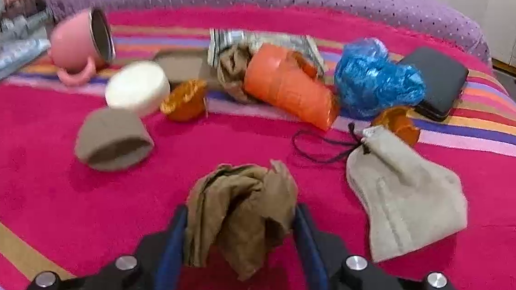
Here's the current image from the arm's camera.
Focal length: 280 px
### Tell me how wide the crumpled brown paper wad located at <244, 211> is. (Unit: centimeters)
around 4.1 cm

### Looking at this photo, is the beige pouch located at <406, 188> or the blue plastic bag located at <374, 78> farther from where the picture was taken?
the blue plastic bag

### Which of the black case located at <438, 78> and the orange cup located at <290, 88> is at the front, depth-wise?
the orange cup

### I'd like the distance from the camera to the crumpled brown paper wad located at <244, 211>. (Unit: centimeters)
around 10.5 cm

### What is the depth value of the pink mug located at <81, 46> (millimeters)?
around 276 mm

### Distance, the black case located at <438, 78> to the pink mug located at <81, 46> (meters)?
around 0.399 m

